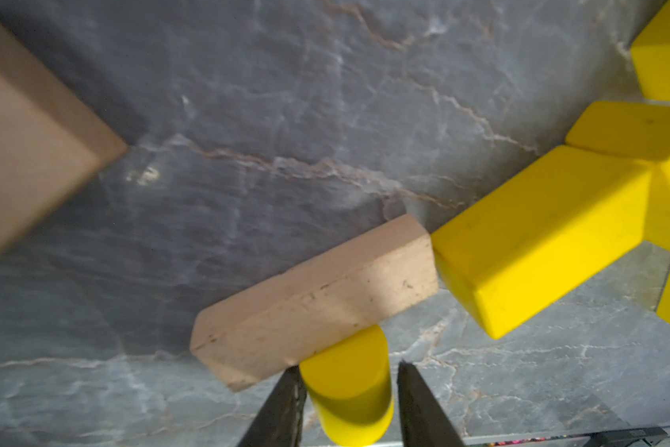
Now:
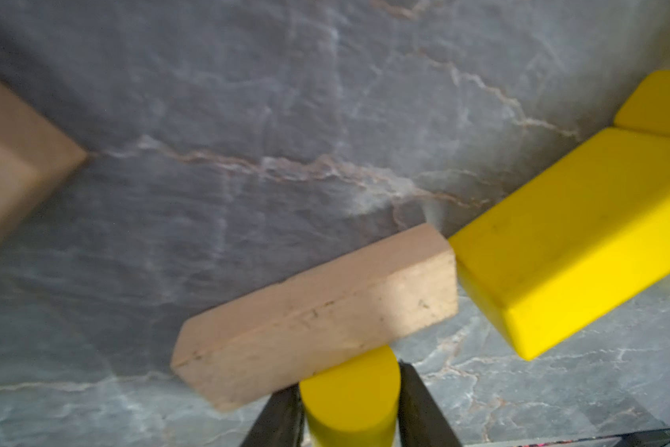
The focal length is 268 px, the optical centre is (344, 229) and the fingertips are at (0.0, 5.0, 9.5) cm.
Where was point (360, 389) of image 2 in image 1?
[352, 364]
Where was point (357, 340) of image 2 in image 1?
[350, 320]
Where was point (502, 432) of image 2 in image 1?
[479, 426]
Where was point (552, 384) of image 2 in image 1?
[523, 378]
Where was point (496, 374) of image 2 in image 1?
[473, 365]
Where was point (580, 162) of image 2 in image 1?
[539, 172]
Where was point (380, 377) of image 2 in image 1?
[371, 353]
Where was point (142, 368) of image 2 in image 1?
[151, 347]
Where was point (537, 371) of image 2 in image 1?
[510, 365]
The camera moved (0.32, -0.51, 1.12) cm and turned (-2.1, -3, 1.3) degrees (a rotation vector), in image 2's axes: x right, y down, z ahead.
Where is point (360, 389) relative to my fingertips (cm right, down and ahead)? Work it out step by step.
Same point in image 1: (352, 364)
Lens distortion: small
With the camera's turn undone = (352, 364) rotated by (2.1, 3, -1.3) degrees = (369, 352)
Shift in y = 352 − 389 = -37 px
Pixels from centre = 352 − 229 = 123 px
Depth = (focal length × move down − pixels from centre × move ahead) / shift = (268 × (-0.51) − 123 × 1.12) / (-37) = (-136.68 − 137.76) / (-37) = -274.44 / (-37) = 7.4 cm
Right of the camera ≈ 0.4 cm
Down from the camera ≈ 4.2 cm
Offset = (right, down, depth) − fingertips = (0.4, 4.2, 7.4) − (0.0, 5.0, 9.5) = (0.4, -0.8, -2.1) cm
Is that point where the fingertips would close? maybe
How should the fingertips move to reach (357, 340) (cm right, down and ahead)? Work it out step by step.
Same point in image 1: (350, 320)
Lens distortion: small
With the camera's turn undone = (350, 320) rotated by (2.1, 3, -1.3) degrees = (366, 309)
Shift in y = 309 − 340 = -31 px
Pixels from centre = 309 − 229 = 80 px
Depth = (focal length × move down − pixels from centre × move ahead) / shift = (268 × (-0.51) − 80 × 1.12) / (-31) = (-136.68 − 89.6) / (-31) = -226.28 / (-31) = 7.3 cm
Right of the camera = (x − centre x) × depth / focal length = (357 − 344) × 7.3 / 268 = 0.4 cm
Down from the camera = (y − centre y) × depth / focal length = (340 − 229) × 7.3 / 268 = 3.0 cm
Offset = (right, down, depth) − fingertips = (0.4, 3.0, 7.3) − (0.0, 5.0, 9.5) = (0.4, -2.0, -2.2) cm
Is that point where the fingertips would close? no
